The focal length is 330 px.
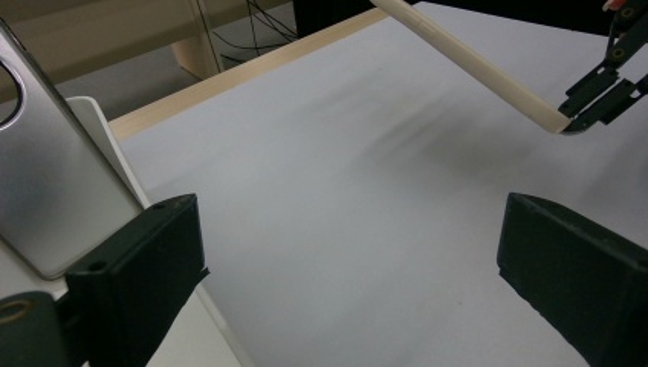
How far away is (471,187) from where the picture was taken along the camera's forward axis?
27.4cm

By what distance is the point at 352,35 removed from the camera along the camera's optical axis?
51.5 cm

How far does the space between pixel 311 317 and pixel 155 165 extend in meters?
0.222

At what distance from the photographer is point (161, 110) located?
0.446 m

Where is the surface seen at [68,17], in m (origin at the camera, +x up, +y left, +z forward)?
(0.626, 0.963, 1.239)

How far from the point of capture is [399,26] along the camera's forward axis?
52.3 centimetres

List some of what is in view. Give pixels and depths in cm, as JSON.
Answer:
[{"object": "case", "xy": [66, 172], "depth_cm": 23.2}, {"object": "phone", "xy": [54, 190], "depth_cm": 22.8}]

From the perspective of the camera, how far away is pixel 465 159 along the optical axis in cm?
29.7

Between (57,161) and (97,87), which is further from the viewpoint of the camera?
(97,87)

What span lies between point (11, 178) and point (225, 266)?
0.148 m

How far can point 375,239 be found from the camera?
24.5 cm

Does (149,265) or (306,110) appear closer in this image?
(149,265)

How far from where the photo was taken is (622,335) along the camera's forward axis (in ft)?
0.202

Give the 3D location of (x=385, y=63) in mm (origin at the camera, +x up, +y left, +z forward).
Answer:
(160, -82, 439)

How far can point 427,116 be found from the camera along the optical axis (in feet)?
1.137

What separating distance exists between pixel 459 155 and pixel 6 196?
0.341m

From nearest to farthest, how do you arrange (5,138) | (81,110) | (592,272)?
(592,272)
(5,138)
(81,110)

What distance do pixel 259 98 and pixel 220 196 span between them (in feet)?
0.530
